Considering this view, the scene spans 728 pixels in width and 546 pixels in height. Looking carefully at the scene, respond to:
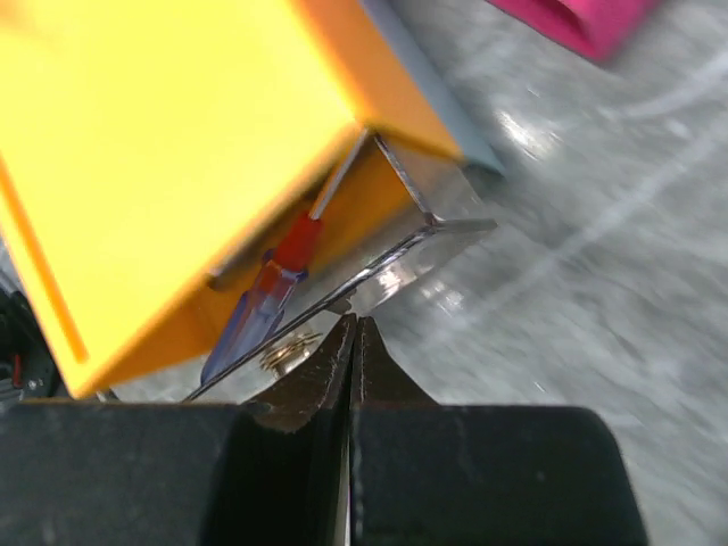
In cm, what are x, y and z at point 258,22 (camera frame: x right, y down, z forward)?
(-2.9, -6.3, 11.2)

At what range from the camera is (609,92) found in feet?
0.665

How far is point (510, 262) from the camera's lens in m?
0.232

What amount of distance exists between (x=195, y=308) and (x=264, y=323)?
6.8 centimetres

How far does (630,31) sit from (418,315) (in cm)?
17.2

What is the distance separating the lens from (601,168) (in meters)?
0.207

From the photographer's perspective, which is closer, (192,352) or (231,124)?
(231,124)

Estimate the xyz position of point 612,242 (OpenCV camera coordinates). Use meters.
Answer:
(0.113, -0.013, 0.208)

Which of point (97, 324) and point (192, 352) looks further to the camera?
point (192, 352)

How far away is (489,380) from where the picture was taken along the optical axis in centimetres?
24.4

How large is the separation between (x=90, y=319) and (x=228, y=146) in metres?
0.094

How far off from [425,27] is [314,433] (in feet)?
0.803

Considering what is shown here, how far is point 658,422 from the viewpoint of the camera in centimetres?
20.7

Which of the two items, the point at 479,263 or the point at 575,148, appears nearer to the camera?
the point at 575,148

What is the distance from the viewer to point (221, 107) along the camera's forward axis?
0.122 meters

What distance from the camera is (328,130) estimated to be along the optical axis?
0.105m

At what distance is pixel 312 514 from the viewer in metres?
0.063
